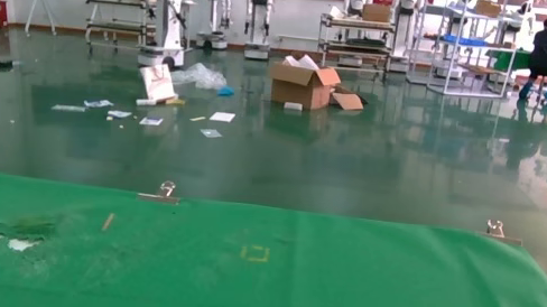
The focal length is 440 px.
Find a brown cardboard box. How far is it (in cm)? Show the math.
Pixel: (299, 85)
Opposite edges: (272, 84), (329, 89)
Span in the image = √((329 − 272)² + (89 − 84)²) = 57 px
Physical span ≈ 56.5 cm
Distance from the camera = focal length × physical span ÷ span in the image = 440 × 56.5 ÷ 57 = 436.1 cm
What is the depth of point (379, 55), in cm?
601.1
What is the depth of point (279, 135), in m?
3.799
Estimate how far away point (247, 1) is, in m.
6.832
